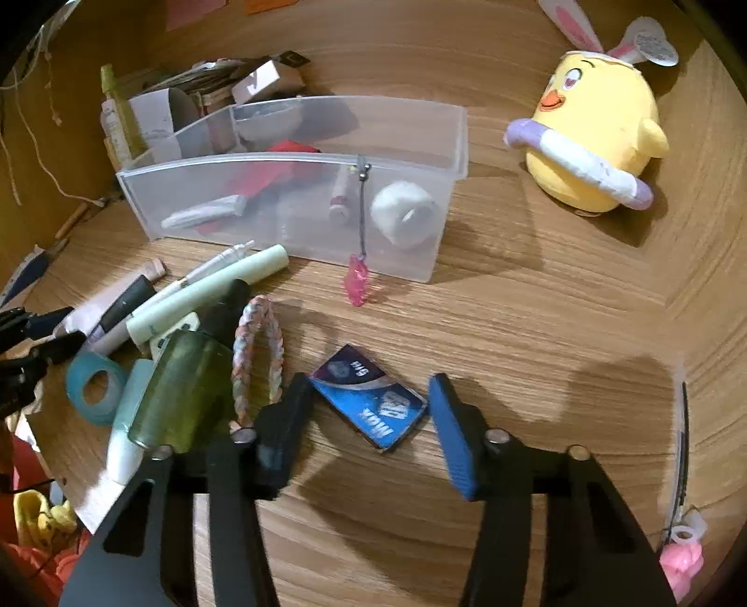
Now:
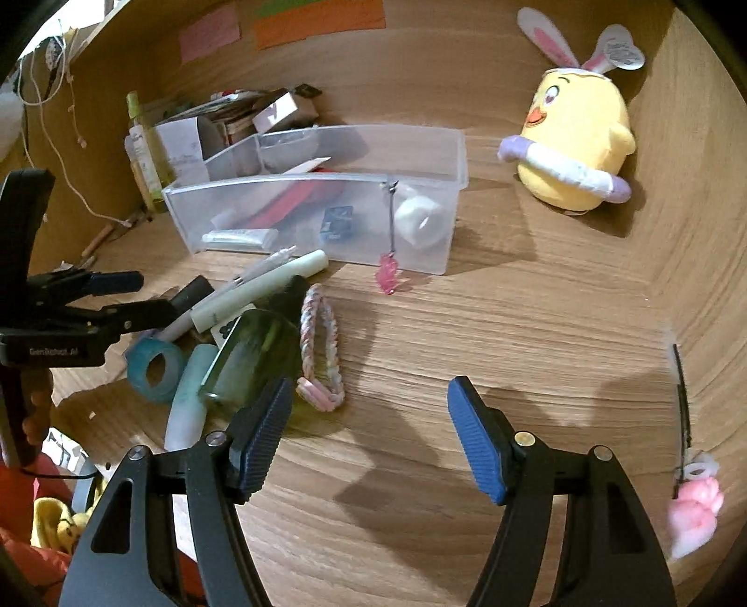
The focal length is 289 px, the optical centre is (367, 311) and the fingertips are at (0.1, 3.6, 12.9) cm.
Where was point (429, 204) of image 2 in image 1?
[416, 194]
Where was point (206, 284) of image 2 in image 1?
[148, 286]
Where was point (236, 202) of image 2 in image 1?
[196, 185]
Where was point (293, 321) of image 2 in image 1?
[228, 346]
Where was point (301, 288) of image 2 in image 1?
[241, 302]
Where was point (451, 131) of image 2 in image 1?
[452, 108]
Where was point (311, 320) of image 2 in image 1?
[246, 349]
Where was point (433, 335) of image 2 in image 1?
[407, 366]
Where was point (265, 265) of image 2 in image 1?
[215, 264]
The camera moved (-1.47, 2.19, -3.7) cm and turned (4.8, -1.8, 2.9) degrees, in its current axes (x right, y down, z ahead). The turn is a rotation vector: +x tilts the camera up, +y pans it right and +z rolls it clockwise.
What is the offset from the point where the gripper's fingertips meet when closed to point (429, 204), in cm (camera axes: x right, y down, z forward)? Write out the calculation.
Match in image 1: (416, 194)
Lens distortion: too large to triangulate
Depth by eye ≈ 16.3 cm
Right of the camera ≈ 3.7 cm
Down from the camera ≈ -6.4 cm
From the fingertips = (right, down, depth) - fingertips = (3.7, -6.4, 16.3) - (0.1, 3.6, 12.9) = (3.6, -10.0, 3.4) cm
Between the fingers? no
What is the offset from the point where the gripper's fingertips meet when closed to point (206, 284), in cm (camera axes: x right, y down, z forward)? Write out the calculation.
Match in image 1: (148, 286)
Lens distortion: too large to triangulate
Depth by eye ≈ 18.2 cm
Right of the camera ≈ -11.5 cm
Down from the camera ≈ -1.9 cm
From the fingertips = (right, down, depth) - fingertips = (-11.5, -1.9, 18.2) - (0.1, 3.6, 12.9) = (-11.6, -5.5, 5.3) cm
Between the fingers? no
